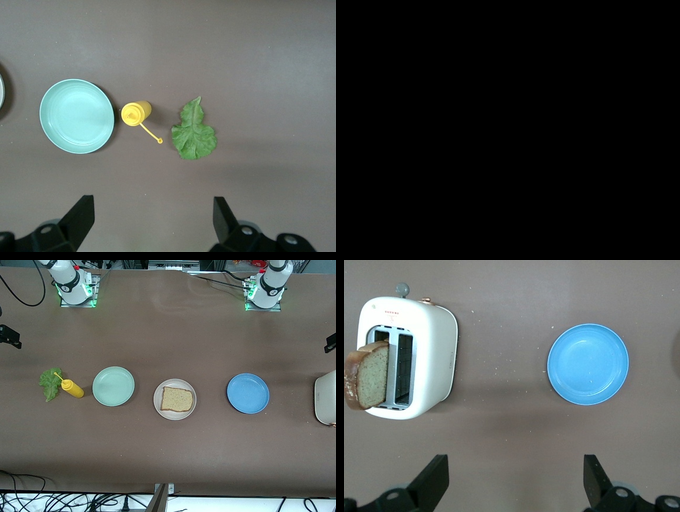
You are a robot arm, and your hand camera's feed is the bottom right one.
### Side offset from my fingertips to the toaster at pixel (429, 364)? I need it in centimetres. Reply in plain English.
Relative to the jaws, the side-to-side position of the toaster at pixel (429, 364) is 17.6 centimetres to the left.

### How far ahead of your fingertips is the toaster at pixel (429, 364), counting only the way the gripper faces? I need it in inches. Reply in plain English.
The along-axis distance from the fingertips to the toaster at pixel (429, 364) works out to 10.0 inches.

